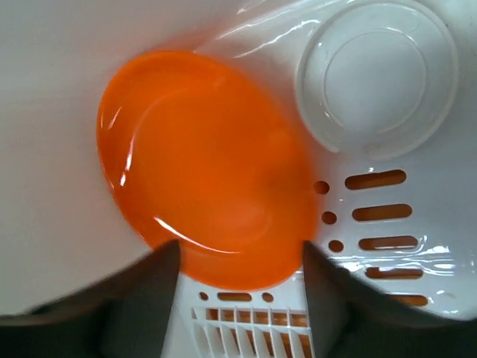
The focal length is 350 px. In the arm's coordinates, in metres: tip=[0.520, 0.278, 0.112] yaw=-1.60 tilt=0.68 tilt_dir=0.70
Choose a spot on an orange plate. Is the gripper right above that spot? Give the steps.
Orange plate: at (207, 169)
Where the gripper would land: (292, 204)
Error right in the picture: about -0.052 m
Error up in the picture: about 0.015 m
Picture right, in the arm's axes = (cos(yaw), sin(yaw)) = (cos(-1.60), sin(-1.60)) = (-0.029, -1.000)
Picture up, in the arm's axes = (-sin(yaw), cos(yaw)) = (1.000, -0.029)
Move = error right * picture right + error up * picture up = -0.052 * (-0.029, -1.000) + 0.015 * (1.000, -0.029) = (0.017, 0.052) m
Target = tip + move = (0.520, 0.278) + (0.017, 0.052) = (0.537, 0.330) m
Length of the move = sqrt(0.017^2 + 0.052^2) = 0.055 m
Lined up (within 0.02 m)? 0.055 >= 0.02, so no
